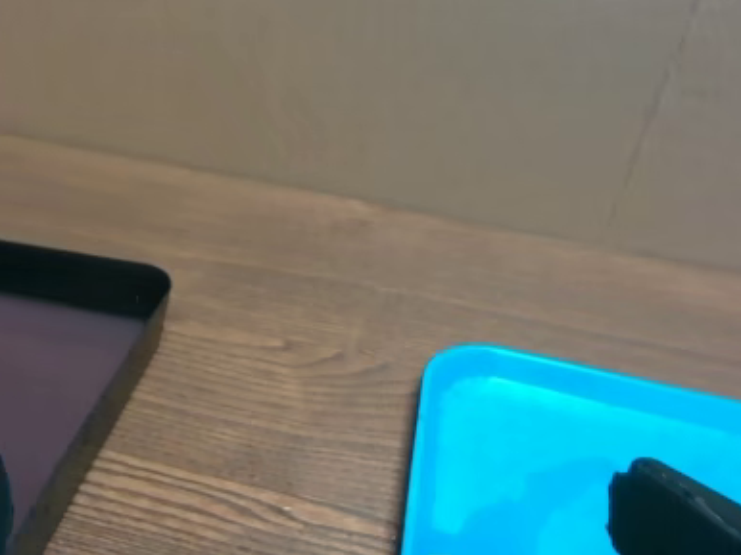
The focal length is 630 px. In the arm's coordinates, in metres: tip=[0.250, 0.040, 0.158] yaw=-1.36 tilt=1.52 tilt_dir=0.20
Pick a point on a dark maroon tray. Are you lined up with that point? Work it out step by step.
Dark maroon tray: pixel (47, 352)
Going straight down, the gripper lands: below the image
Error right in the image ≈ -0.134 m
Error up in the image ≈ 0.225 m
Image right, in the arm's axes = (cos(yaw), sin(yaw)) = (cos(-1.36), sin(-1.36)) = (0.209, -0.978)
Image up, in the arm's axes = (-sin(yaw), cos(yaw)) = (0.978, 0.209)
Move = error right × image right + error up × image up = -0.134 × (0.209, -0.978) + 0.225 × (0.978, 0.209) = (0.192, 0.178) m
New position = tip + move = (0.250, 0.040) + (0.192, 0.178) = (0.442, 0.218) m
Length of the move = √(0.192² + 0.178²) = 0.262 m
Lined up (within 0.02 m)? 0.262 ≥ 0.02, so no
